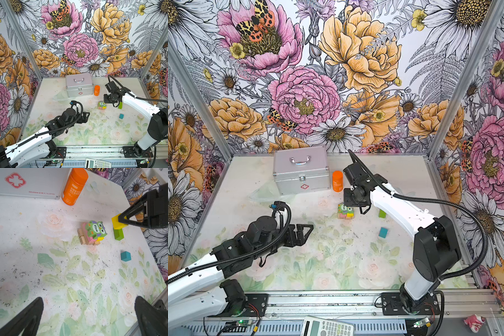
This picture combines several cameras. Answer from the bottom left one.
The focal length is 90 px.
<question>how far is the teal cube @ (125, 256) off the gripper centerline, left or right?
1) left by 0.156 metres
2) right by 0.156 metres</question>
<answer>2</answer>
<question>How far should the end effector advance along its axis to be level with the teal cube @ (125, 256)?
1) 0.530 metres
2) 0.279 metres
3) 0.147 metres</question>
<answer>2</answer>
